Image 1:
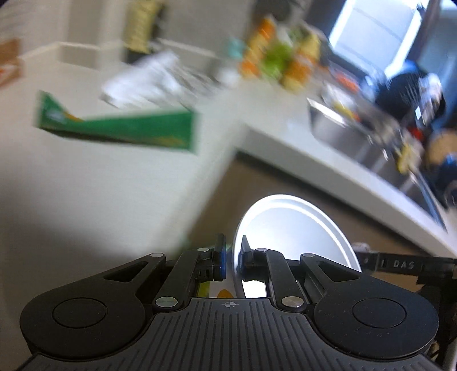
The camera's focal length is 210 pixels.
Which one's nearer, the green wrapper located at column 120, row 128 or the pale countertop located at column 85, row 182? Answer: the pale countertop
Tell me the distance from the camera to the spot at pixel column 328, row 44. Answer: around 573 millimeters
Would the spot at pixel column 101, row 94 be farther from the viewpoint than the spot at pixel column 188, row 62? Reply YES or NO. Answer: NO
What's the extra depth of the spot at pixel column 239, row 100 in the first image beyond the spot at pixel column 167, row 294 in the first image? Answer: around 384 millimeters
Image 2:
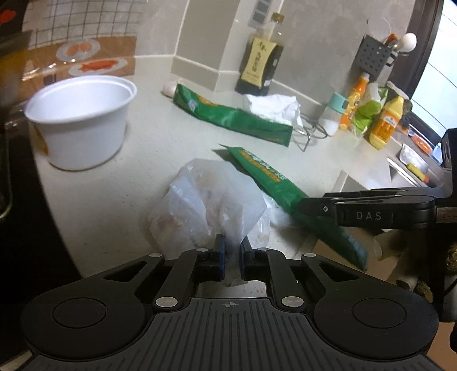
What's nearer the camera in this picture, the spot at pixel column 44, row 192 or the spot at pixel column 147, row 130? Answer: the spot at pixel column 44, row 192
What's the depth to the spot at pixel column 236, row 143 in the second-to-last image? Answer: around 312 millimeters
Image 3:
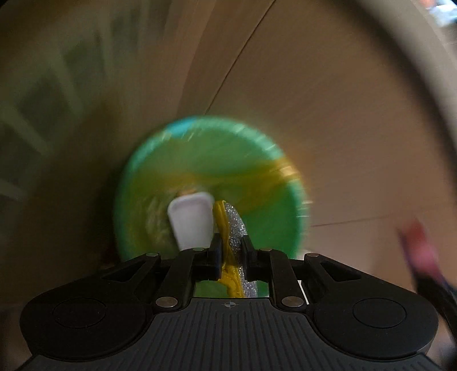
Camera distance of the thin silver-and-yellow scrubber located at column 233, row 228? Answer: around 142 millimeters
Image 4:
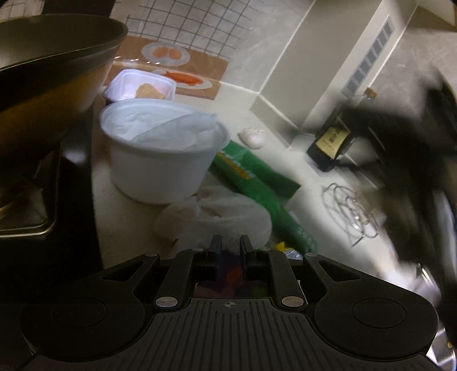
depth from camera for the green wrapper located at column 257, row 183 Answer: around 301 millimeters
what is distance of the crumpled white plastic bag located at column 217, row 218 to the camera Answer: around 186 millimeters
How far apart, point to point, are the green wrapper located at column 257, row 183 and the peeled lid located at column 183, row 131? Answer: around 131 millimeters
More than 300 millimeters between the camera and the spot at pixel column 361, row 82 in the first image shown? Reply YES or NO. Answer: YES
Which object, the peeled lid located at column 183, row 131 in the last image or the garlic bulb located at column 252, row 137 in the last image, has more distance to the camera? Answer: the garlic bulb
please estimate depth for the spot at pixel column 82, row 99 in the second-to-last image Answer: around 119 millimeters
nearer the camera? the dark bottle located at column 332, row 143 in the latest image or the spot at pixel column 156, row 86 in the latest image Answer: the spot at pixel column 156, row 86 in the latest image
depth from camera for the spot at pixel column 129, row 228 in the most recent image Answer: around 202 millimeters
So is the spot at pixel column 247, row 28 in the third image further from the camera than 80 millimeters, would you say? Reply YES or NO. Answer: YES
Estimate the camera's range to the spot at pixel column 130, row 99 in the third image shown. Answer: around 192 millimeters
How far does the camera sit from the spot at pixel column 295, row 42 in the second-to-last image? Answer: around 183 millimeters
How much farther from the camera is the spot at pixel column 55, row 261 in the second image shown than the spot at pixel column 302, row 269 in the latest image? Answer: 35 millimeters
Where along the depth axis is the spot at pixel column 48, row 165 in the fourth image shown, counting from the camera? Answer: around 181 millimeters
